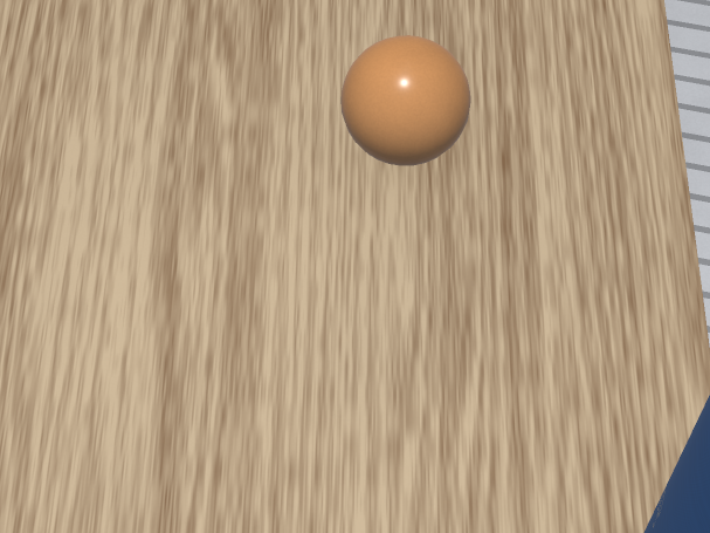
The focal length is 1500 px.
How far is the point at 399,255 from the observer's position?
19.23 inches

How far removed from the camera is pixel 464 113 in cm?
48.8

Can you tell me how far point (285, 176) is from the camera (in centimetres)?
50.5

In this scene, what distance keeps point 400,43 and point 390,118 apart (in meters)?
0.026

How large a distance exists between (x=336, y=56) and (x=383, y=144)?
0.063 m

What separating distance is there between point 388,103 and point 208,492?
5.29 inches

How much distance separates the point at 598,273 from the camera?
1.597 ft

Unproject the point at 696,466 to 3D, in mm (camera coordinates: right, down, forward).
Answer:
(70, 41, 309)

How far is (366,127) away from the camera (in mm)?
482

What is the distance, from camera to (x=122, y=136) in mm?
512

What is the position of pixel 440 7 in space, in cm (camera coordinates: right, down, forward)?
(3.1, -9.4, 54.7)

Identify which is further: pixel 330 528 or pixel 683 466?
pixel 330 528

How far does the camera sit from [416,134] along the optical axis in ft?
1.571

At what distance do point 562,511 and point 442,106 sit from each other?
0.434 ft

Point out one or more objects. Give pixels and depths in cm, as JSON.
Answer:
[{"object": "ball", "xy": [406, 100], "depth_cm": 47.5}]

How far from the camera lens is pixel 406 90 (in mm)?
474
